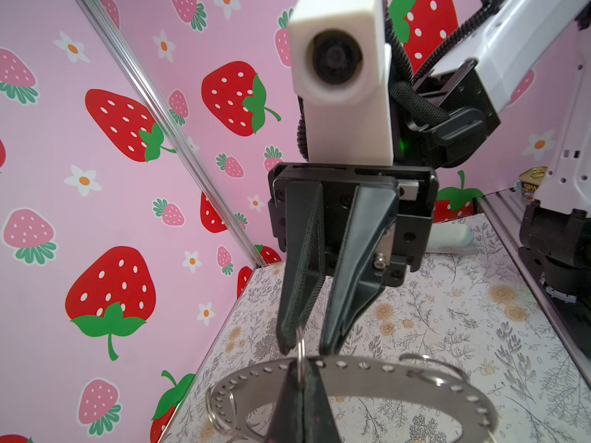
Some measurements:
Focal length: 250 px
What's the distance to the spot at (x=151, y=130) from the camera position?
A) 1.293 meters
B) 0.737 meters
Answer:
B
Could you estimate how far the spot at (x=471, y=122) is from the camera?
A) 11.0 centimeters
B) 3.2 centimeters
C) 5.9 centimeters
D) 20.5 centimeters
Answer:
D
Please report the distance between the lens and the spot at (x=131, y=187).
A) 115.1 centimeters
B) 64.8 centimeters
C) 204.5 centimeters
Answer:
B
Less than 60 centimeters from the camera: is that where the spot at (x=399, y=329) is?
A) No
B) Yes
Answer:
B
